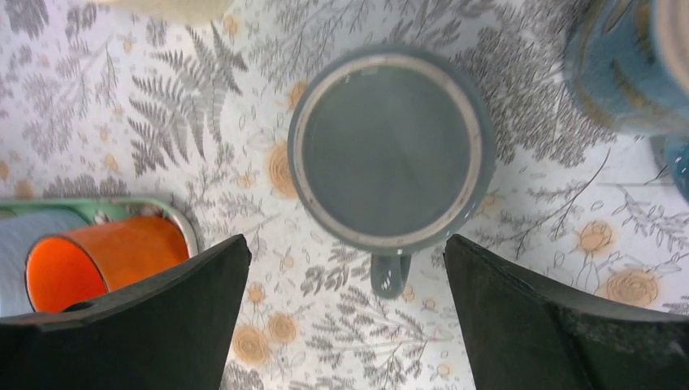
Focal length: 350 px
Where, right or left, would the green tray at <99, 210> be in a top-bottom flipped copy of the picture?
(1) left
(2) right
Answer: (1) left
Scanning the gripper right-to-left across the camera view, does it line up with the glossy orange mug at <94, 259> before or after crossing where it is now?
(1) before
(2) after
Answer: (2) after
